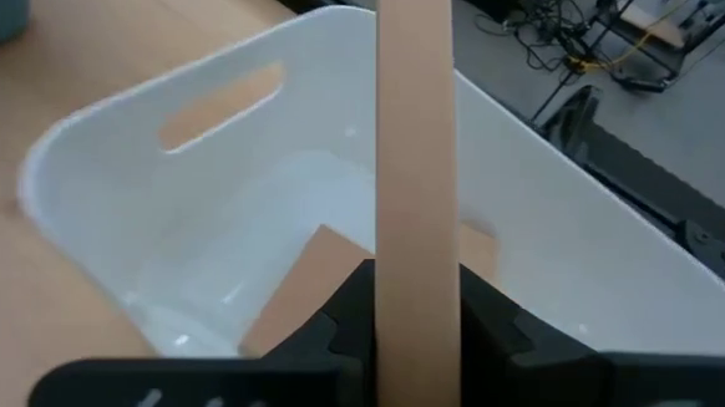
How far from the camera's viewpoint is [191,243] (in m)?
0.16

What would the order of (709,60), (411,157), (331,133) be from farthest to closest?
(709,60) → (331,133) → (411,157)

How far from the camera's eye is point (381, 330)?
6.5cm

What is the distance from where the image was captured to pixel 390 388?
63mm

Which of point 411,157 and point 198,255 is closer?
point 411,157

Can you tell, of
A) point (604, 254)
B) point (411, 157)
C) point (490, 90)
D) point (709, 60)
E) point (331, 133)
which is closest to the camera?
point (411, 157)

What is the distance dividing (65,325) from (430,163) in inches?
5.75

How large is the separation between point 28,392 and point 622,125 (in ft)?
7.30

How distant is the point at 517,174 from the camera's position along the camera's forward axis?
0.15 m

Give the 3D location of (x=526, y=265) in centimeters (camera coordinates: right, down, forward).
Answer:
(6.8, 2.6, 16.6)

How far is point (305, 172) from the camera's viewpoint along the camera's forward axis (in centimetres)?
19.2

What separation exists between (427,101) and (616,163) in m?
0.23

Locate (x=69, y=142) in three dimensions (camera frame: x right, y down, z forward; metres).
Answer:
(-0.074, -0.015, 0.100)

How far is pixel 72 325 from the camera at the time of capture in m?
0.14

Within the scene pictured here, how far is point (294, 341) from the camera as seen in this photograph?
6.3 cm

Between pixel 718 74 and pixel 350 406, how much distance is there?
3402 mm

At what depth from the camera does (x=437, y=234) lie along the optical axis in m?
0.07

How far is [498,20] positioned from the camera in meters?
2.10

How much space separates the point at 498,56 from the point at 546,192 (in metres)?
1.97

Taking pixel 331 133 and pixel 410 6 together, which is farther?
pixel 331 133

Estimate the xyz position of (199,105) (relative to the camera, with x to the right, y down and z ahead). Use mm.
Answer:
(-84, -51, 208)
